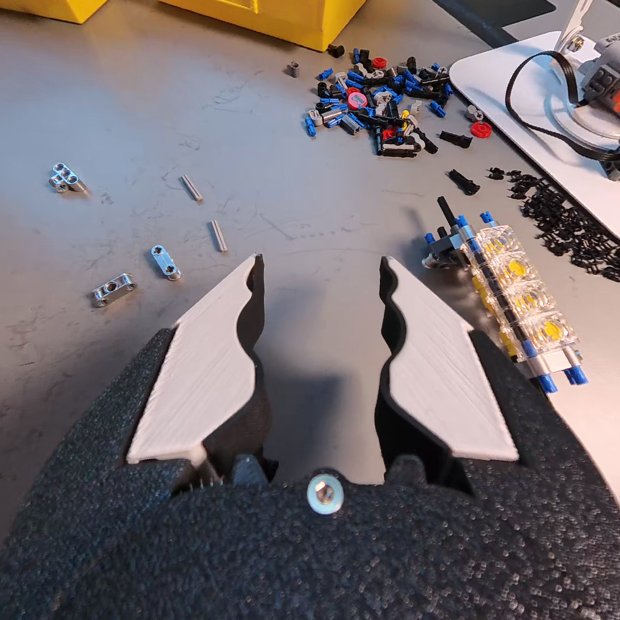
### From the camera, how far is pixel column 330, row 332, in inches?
Approx. 7.1 inches

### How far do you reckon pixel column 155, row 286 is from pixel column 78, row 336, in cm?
Approx. 4.6 centimeters

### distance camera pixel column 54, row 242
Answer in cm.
Approx. 20.3 centimeters

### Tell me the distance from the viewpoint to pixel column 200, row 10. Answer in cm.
Approx. 28.4 centimeters

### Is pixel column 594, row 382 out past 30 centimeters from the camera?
No

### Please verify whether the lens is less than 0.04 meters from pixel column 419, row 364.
No

